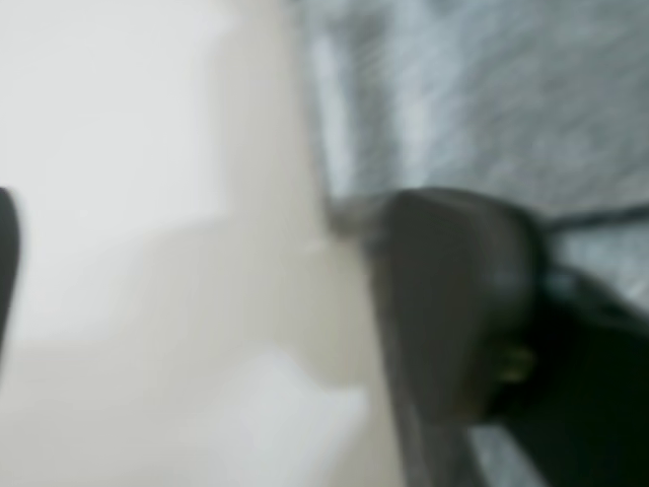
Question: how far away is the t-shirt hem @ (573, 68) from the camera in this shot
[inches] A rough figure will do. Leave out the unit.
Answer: 5

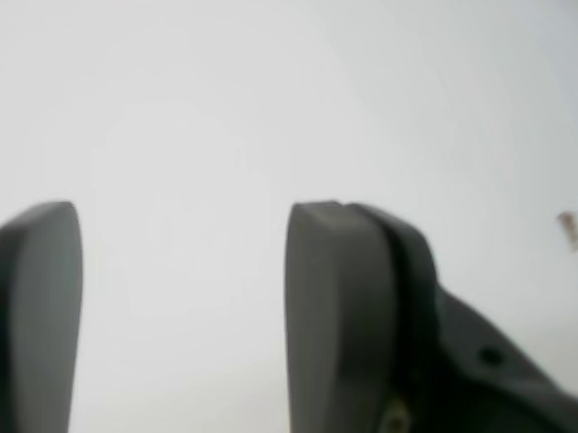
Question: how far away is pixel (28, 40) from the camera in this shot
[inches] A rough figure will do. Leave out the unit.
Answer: 9

